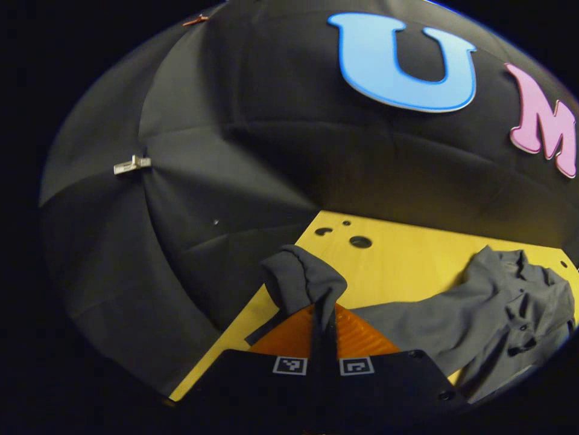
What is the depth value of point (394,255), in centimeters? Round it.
around 35 cm
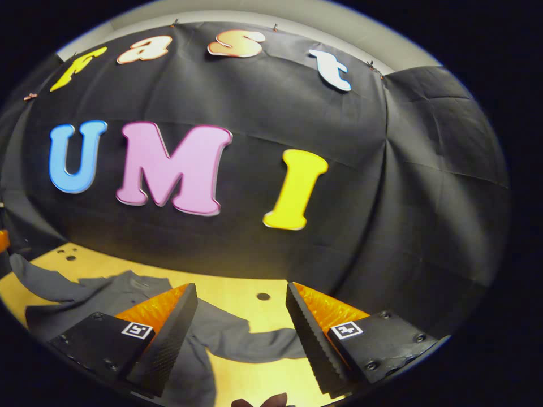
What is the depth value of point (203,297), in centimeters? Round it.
around 51 cm
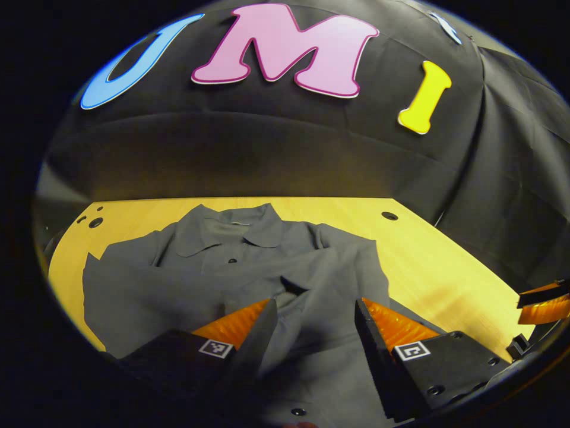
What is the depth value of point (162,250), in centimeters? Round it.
around 28 cm
